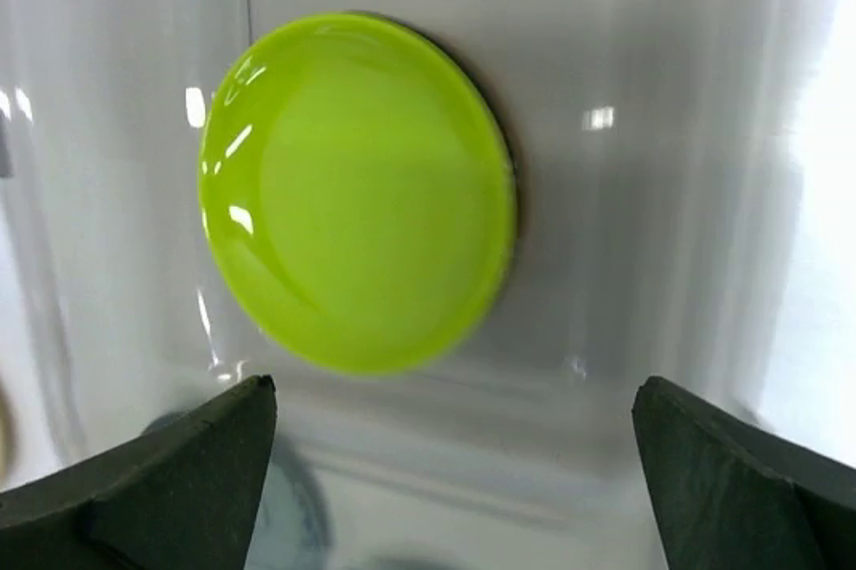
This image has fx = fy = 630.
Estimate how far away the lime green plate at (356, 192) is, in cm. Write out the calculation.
Physical size ≈ 14.5 cm
Edges: (358, 13), (358, 372)
Size in pixels = 372 − 13 = 359 px
Distance from the camera = focal length × physical size / size in pixels = 630 × 14.5 / 359 = 25.4 cm
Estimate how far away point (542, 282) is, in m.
0.28
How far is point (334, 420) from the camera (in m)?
0.35
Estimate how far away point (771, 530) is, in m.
0.09
